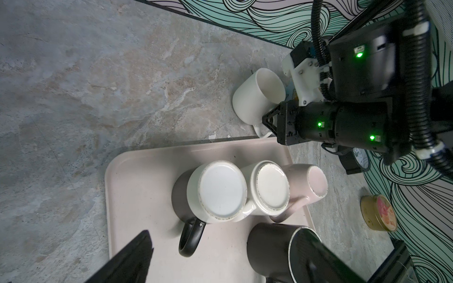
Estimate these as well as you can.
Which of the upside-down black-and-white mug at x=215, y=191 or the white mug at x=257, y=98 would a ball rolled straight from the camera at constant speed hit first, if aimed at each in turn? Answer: the upside-down black-and-white mug
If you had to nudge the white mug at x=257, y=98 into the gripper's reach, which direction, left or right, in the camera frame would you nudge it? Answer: left
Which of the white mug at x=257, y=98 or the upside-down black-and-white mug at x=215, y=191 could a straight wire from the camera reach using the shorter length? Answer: the upside-down black-and-white mug
